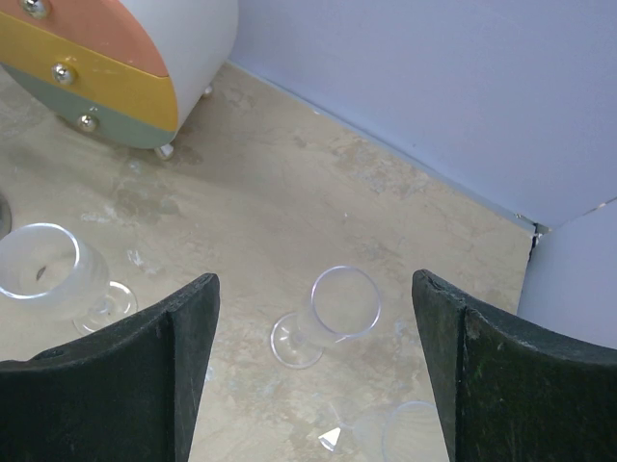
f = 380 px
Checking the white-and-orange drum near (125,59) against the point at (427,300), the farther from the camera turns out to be the white-and-orange drum near (125,59).
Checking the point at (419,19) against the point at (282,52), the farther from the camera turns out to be the point at (282,52).
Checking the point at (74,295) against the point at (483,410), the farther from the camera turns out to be the point at (74,295).
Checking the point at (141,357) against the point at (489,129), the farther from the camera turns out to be the point at (489,129).
